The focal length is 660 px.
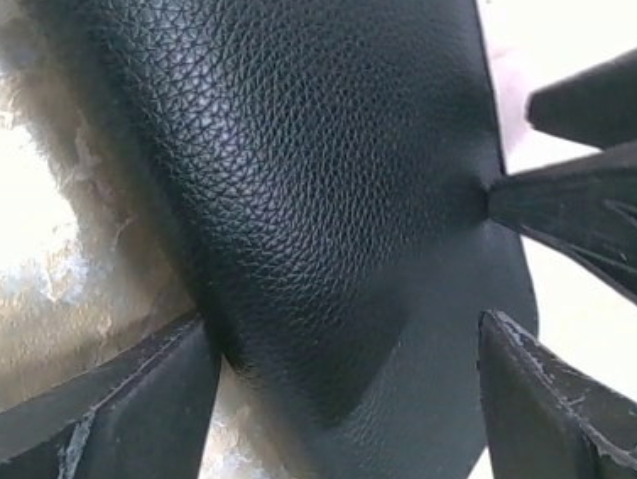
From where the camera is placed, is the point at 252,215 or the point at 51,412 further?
the point at 252,215

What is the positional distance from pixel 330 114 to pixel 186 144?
35mm

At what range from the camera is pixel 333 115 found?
13.9 centimetres

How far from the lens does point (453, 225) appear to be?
0.179 meters

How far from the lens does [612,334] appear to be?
311mm

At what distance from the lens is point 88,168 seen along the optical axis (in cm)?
13.2

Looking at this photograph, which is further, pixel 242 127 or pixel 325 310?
pixel 325 310

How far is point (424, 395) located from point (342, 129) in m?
0.080

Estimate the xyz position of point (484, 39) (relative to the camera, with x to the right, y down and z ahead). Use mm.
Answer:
(46, -56, 179)

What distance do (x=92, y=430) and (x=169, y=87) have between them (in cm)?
5.6

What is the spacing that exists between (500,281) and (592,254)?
1.38 inches

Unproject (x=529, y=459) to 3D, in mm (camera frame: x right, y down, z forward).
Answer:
(32, 33, 98)

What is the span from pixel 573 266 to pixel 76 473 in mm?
235

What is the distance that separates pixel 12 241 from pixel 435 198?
3.86 inches

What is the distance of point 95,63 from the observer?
0.108m

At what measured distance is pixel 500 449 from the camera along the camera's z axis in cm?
12.0

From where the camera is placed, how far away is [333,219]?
0.143 metres

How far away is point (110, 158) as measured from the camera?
12.0cm

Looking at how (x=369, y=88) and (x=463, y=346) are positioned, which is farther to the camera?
(x=463, y=346)

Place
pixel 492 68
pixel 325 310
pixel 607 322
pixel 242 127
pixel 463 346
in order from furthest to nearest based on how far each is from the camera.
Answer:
pixel 607 322 > pixel 492 68 > pixel 463 346 > pixel 325 310 > pixel 242 127

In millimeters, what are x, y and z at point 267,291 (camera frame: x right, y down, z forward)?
(-10, 10, 134)

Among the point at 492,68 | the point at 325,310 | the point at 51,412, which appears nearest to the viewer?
the point at 51,412

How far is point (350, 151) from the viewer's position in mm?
144
